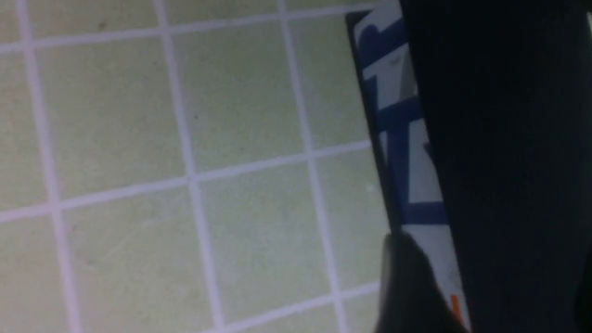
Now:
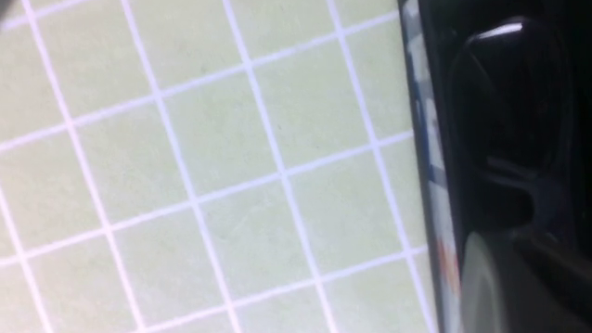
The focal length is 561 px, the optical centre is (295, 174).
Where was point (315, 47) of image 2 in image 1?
[251, 27]
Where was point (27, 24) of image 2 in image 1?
out of view
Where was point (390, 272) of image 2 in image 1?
[314, 321]
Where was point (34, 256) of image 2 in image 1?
out of view
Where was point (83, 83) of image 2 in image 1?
out of view
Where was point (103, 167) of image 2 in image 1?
out of view
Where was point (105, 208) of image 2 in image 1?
out of view
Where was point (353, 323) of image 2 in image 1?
out of view
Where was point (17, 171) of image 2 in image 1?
out of view
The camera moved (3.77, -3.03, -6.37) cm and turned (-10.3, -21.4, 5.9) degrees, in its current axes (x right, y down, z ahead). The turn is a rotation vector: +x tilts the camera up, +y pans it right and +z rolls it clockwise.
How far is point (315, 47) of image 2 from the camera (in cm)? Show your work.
Same point in image 1: (251, 27)
Lens distortion: small
Corrected for the turn = (251, 27) rotated by (10.3, 21.4, -5.9) degrees = (447, -102)
Parallax in y = -102 − 47 = -149 px
Pixels from centre = -102 − 174 = -276 px
Depth = (focal length × move down − pixels from centre × move ahead) / parallax = (561 × (-3.03) − (-276) × (-6.37)) / (-149) = (-1699.83 − 1758.12) / (-149) = -3457.95 / (-149) = 23.2 cm
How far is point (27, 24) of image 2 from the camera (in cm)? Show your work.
Same point in image 1: out of view, so can't triangulate
Depth by eye ≈ 23.6 cm
